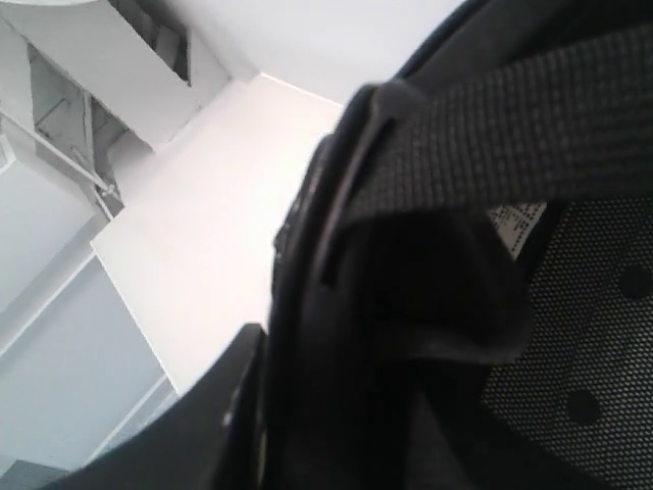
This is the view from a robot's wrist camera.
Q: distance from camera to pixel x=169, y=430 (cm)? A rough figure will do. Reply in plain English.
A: Along the camera's viewing axis, pixel x=169, y=430 is 7 centimetres out.
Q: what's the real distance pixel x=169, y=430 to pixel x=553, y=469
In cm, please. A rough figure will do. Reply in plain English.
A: The straight-line distance between pixel x=169, y=430 and pixel x=553, y=469 is 5 centimetres.
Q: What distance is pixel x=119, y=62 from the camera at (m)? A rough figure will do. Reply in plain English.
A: The camera sees pixel x=119, y=62 at a depth of 1.82 metres.
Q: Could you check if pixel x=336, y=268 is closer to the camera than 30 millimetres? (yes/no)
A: no
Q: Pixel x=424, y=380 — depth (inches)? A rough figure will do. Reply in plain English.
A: Pixel x=424, y=380 lies at roughly 4 inches from the camera.
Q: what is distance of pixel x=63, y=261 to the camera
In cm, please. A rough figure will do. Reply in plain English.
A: In this image, the depth of pixel x=63, y=261 is roughly 171 centimetres.
